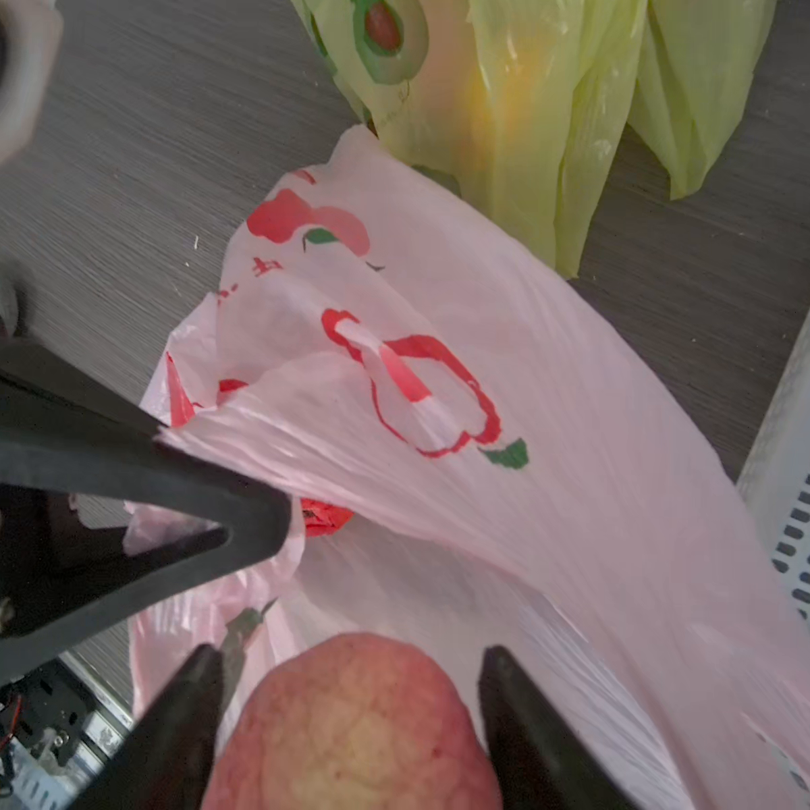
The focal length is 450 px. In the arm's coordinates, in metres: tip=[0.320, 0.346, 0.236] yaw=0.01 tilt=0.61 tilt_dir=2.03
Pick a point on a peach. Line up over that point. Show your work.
Peach: pixel (357, 730)
Where the gripper would land: (367, 667)
Offset right in the image ~ 0.005 m, after correcting for the viewing angle (in raw pixels, the point is left of the landing spot)
Offset up in the image ~ 0.000 m
Image right, in the arm's axes = (cos(yaw), sin(yaw)) = (cos(0.01), sin(0.01)) = (1.000, 0.010)
Image up, in the arm's axes = (-sin(yaw), cos(yaw)) = (-0.010, 1.000)
Move = offset right * image right + offset up * image up = 0.005 * (1.000, 0.010) + 0.000 * (-0.010, 1.000) = (0.005, 0.000) m
Goal = tip + move = (0.320, 0.346) + (0.005, 0.000) = (0.325, 0.346) m
Distance to move = sqrt(0.005**2 + 0.000**2) = 0.005 m
Lined up already (within 0.02 m)? 0.005 < 0.02, so yes
